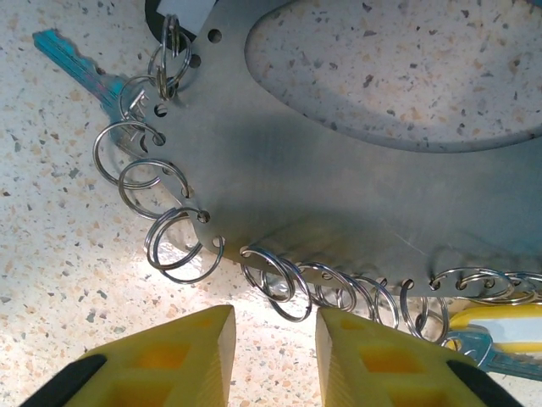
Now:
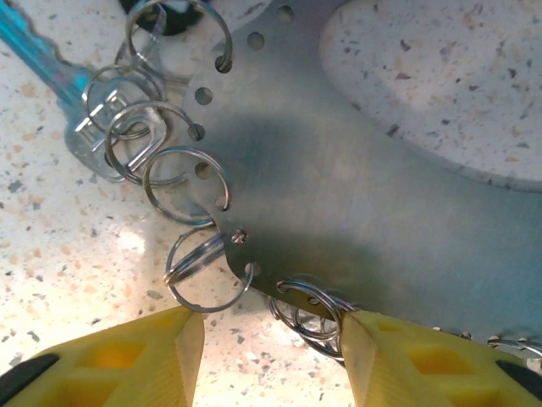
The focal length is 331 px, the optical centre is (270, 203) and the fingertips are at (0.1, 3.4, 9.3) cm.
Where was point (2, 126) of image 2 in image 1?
[59, 127]
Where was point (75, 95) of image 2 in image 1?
[113, 98]
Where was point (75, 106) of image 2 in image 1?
[114, 107]
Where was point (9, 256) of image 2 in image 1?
[76, 230]
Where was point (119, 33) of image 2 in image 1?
[136, 38]
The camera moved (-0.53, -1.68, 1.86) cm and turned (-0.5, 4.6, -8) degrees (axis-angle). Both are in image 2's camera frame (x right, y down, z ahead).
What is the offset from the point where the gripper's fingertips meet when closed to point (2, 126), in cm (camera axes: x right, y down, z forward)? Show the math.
In image 1: (59, 127)
Lens distortion: small
Without the rotation = (59, 127) rotated by (0.5, -4.6, 8) degrees = (33, 87)
Parallax in y = 87 - 126 = -39 px
Pixels from centre = 87 - 203 = -116 px
Depth = (focal length * move down - pixels from centre * move ahead) / parallax = (331 * (-1.68) - (-116) * 1.86) / (-39) = (-556.08 - (-215.76)) / (-39) = -340.32 / (-39) = 8.7 cm
Right of the camera = (x - centre x) * depth / focal length = (2 - 270) * 8.7 / 331 = -7.0 cm
Down from the camera = (y - centre y) * depth / focal length = (126 - 203) * 8.7 / 331 = -2.0 cm
From the fingertips = (right, down, depth) - fingertips = (-7.0, -2.0, 8.7) - (0.1, 3.4, 9.3) = (-7.1, -5.4, -0.6) cm
Between the fingers? no
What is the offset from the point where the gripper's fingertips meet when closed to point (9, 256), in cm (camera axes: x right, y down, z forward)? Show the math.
In image 1: (76, 230)
Lens distortion: small
Without the rotation = (76, 230) rotated by (0.5, -4.6, 8) degrees = (37, 198)
Parallax in y = 198 - 256 = -58 px
Pixels from centre = 198 - 203 = -5 px
Depth = (focal length * move down - pixels from centre * move ahead) / parallax = (331 * (-1.68) - (-5) * 1.86) / (-58) = (-556.08 - (-9.3)) / (-58) = -546.78 / (-58) = 9.4 cm
Right of the camera ~ -7.6 cm
Down from the camera ~ 1.5 cm
From the fingertips = (right, down, depth) - fingertips = (-7.6, 1.5, 9.4) - (0.1, 3.4, 9.3) = (-7.7, -1.9, 0.1) cm
Between the fingers? no
